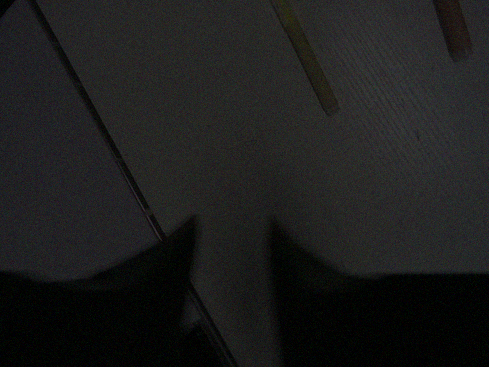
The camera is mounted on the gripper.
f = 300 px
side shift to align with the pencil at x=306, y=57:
right 0.06 metres
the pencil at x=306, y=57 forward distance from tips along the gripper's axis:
0.16 metres
